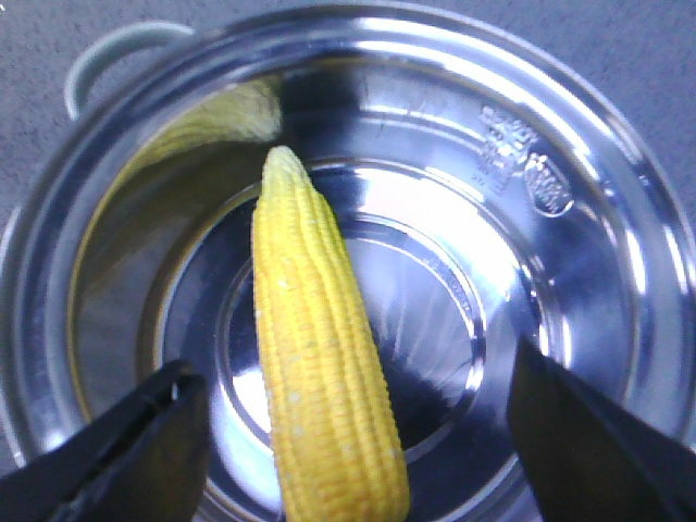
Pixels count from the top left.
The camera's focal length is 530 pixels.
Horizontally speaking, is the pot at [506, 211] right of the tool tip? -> Yes.
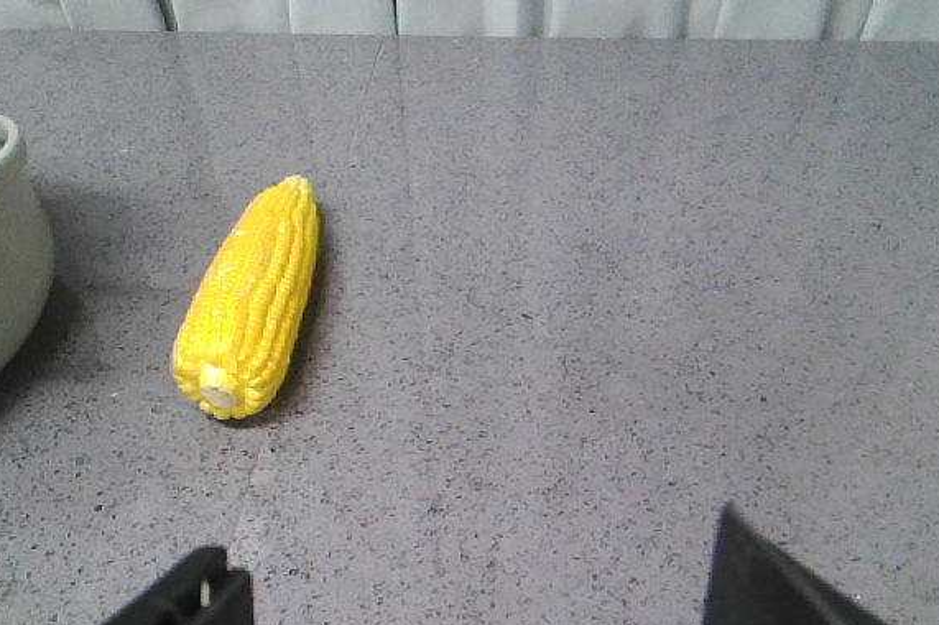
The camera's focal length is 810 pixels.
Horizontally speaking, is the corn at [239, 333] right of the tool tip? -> No.
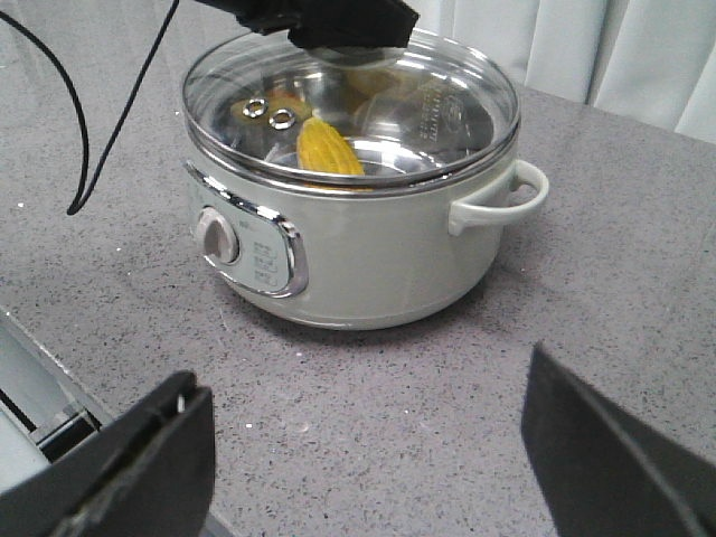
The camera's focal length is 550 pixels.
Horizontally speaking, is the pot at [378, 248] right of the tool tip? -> Yes.
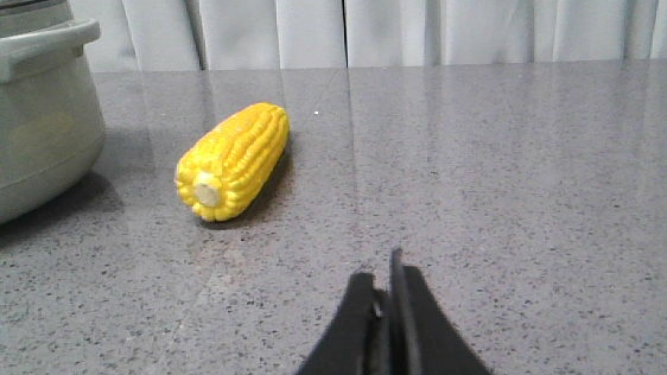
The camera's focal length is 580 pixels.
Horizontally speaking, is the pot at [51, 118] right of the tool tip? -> No.
